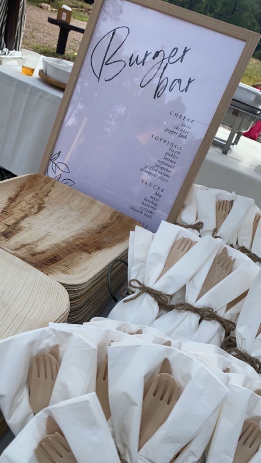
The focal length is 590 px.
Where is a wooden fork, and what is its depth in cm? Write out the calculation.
Location: (157, 405)
Opposite edges: (139, 449), (168, 375)
Size in the image = √((168 - 139)² + (449 - 375)²) = 79 px
True size ≈ 7.5 cm
Distance from the camera = focal length · true size / size in the image = 590 · 7.5 / 79 = 56.0 cm
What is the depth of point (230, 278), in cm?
70.8
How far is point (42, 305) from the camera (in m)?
0.657
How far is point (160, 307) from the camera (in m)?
0.714
